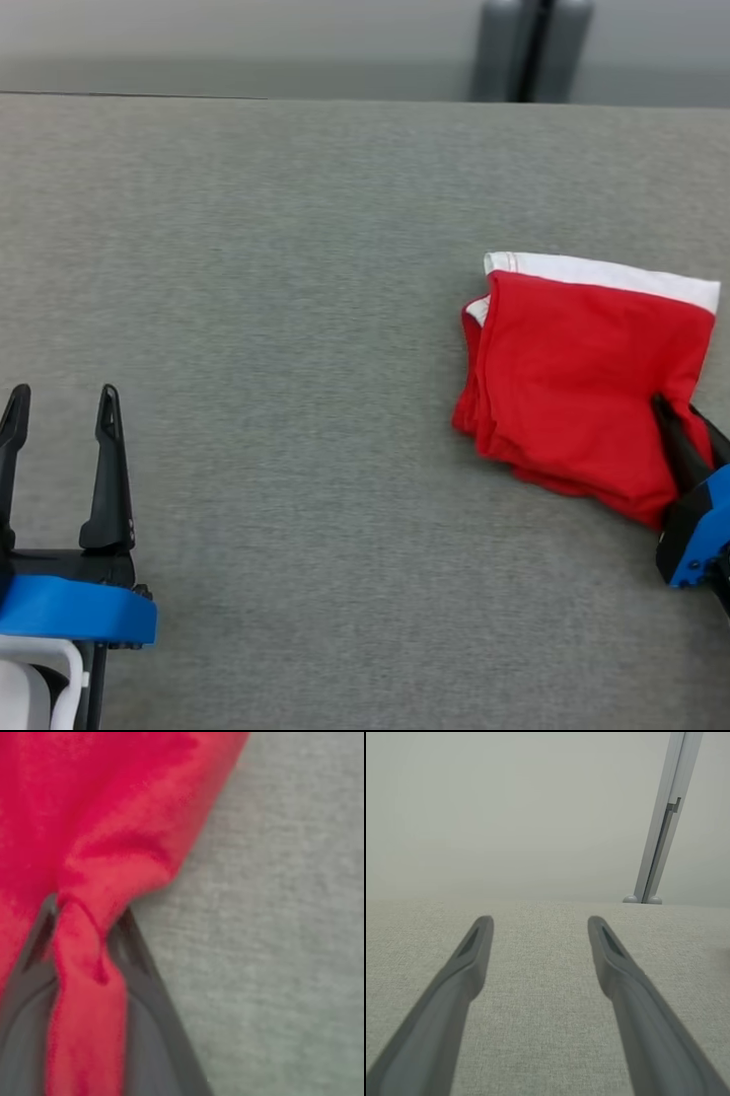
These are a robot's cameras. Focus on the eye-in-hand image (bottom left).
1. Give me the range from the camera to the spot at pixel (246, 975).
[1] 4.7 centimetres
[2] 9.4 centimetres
2
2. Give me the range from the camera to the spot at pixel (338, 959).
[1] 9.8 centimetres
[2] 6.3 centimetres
1
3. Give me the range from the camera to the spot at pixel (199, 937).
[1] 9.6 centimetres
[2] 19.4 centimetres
1
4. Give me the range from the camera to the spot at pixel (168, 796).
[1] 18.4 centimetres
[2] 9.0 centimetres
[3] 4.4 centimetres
2
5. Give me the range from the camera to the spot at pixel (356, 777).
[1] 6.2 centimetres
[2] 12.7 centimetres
2
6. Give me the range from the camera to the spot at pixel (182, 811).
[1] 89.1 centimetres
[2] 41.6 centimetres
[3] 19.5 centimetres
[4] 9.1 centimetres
4
